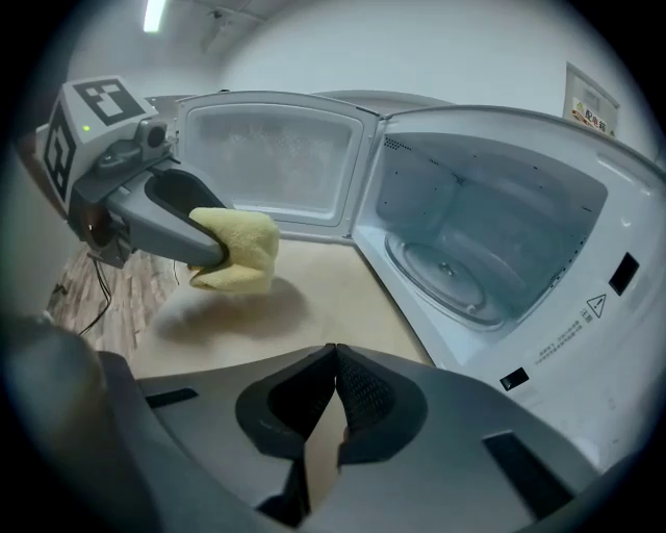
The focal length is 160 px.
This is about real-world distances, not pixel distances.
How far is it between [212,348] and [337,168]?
308mm

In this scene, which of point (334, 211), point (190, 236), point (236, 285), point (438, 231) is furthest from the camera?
point (438, 231)

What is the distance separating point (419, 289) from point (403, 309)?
3.4cm

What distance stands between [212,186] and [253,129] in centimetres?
15.2

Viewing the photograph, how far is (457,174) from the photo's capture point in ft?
0.89

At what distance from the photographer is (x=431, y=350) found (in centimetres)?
14.2

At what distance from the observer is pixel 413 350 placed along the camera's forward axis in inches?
6.68

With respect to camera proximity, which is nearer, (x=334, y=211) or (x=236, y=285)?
(x=236, y=285)

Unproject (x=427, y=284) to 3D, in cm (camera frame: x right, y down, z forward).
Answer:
(13.1, 2.7, 20.3)

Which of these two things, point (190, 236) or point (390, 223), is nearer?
point (190, 236)

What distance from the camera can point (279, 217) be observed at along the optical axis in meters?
0.29

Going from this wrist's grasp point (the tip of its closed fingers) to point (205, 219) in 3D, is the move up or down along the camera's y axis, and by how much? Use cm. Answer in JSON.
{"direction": "up", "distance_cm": 9.0}

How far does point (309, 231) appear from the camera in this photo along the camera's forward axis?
1.029 ft

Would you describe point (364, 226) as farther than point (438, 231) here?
No

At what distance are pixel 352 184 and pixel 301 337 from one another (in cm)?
25.4

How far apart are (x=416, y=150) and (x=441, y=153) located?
46 mm

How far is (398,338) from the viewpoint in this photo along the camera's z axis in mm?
182

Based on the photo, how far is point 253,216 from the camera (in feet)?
0.37

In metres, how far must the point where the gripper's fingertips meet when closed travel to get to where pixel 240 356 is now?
0.10

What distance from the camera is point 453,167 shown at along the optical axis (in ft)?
0.81

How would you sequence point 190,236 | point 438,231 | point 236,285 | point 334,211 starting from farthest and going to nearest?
point 438,231 → point 334,211 → point 236,285 → point 190,236

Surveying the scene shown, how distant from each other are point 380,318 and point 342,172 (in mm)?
242

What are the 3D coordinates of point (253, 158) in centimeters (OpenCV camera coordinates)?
(-13.7, -18.2, 21.9)

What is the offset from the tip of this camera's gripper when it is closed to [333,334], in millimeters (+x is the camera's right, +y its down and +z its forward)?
(6, 27, 68)

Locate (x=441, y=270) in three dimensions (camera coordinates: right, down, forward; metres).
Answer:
(0.191, 0.008, 0.249)

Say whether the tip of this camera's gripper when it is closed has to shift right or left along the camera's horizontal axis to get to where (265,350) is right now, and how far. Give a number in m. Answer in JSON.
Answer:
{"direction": "left", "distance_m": 0.063}

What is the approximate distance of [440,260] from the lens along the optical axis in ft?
0.91
